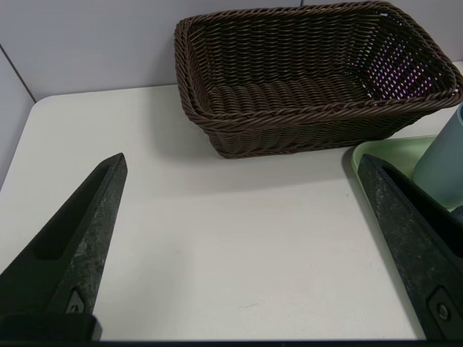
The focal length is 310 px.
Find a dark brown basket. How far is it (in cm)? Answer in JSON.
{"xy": [308, 77], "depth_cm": 46.7}
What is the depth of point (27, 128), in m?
0.44
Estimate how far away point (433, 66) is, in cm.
34.6
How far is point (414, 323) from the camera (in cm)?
27.4
